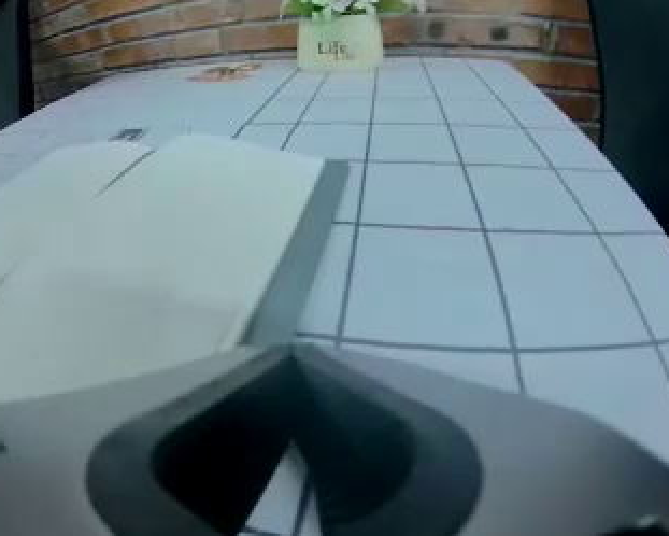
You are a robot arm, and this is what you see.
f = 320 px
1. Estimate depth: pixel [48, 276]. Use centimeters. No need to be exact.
14cm
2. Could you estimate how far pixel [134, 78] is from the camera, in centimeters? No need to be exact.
48cm
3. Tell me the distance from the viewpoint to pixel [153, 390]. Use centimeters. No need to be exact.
7cm
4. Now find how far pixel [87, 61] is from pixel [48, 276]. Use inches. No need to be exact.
32in
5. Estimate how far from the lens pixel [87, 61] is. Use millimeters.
553mm
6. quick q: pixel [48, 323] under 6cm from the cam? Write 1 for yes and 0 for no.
0
